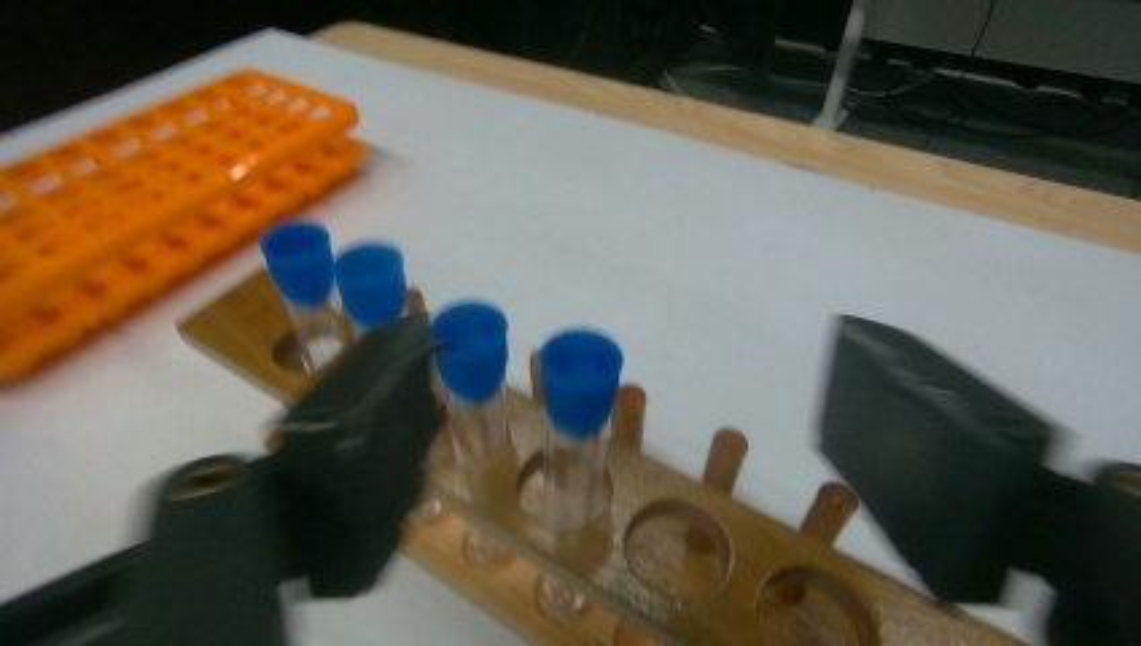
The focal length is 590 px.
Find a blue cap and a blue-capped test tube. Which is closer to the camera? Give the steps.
Blue cap: pixel (579, 356), depth ≈ 11.6 cm
Blue-capped test tube: pixel (370, 262), depth ≈ 14.0 cm
Compare the depths: 11.6 < 14.0
Closer to the camera: blue cap
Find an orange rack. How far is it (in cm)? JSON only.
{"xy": [133, 203], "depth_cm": 30.5}
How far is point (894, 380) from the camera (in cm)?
7.4
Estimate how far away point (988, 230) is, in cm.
33.3
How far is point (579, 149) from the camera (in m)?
0.413
